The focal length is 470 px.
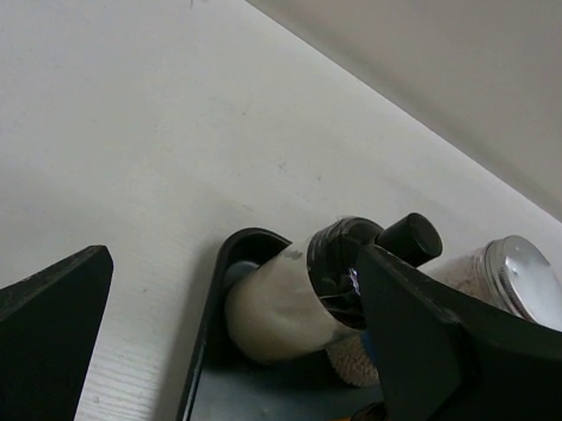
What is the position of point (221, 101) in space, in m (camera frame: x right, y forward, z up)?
(-0.053, 0.411, 0.097)

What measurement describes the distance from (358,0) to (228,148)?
0.271 m

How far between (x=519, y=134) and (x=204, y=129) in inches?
18.98

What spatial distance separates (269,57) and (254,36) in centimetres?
2.8

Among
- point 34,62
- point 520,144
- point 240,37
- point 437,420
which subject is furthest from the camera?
point 520,144

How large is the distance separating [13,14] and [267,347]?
296 mm

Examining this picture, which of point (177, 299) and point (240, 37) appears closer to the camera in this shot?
point (177, 299)

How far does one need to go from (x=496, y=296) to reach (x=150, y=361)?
0.641 ft

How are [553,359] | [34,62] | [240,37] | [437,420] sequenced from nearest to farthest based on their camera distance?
[553,359]
[437,420]
[34,62]
[240,37]

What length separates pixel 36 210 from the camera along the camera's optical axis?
268 mm

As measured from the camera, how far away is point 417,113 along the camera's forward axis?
634 millimetres

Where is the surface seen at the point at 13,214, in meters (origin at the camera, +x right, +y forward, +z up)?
(-0.155, 0.258, -0.002)

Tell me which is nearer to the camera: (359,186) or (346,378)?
(346,378)

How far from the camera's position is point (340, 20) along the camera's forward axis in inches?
21.79

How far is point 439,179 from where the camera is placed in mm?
586

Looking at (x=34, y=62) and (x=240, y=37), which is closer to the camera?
(x=34, y=62)

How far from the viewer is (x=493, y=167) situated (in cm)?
69.8

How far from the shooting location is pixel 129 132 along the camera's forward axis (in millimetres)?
334

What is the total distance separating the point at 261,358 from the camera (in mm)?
301

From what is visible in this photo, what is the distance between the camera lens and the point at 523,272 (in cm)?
26.2

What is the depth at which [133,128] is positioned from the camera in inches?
13.35

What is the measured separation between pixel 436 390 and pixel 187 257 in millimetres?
247

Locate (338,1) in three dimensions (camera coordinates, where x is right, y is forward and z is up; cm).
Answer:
(6.6, 53.7, 24.1)
